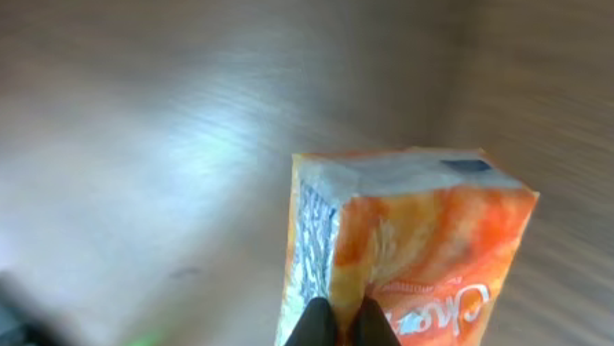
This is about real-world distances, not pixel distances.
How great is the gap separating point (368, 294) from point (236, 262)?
18.7 cm

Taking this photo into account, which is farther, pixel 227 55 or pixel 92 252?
pixel 92 252

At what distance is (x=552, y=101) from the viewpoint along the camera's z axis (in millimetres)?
135

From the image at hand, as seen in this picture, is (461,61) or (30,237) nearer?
(461,61)

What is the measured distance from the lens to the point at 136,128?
0.289m

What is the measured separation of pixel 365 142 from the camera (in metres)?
0.185

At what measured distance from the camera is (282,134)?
21.2cm

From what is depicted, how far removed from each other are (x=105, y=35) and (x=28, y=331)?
41.4cm

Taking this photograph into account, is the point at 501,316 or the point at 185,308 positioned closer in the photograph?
the point at 501,316

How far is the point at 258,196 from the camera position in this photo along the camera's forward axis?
23.8 centimetres

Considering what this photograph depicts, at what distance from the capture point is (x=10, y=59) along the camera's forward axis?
369 mm

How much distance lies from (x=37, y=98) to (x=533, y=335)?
14.75 inches

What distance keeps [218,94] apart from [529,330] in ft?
0.579

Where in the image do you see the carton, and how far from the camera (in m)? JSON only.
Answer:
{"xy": [408, 254], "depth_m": 0.095}

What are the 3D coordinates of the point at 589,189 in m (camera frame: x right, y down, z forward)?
(0.091, 0.005, 0.137)

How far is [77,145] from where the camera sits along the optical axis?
0.346m

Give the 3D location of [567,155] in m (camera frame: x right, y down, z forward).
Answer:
(0.084, -0.006, 0.137)

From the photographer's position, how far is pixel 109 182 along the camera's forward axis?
33.4cm
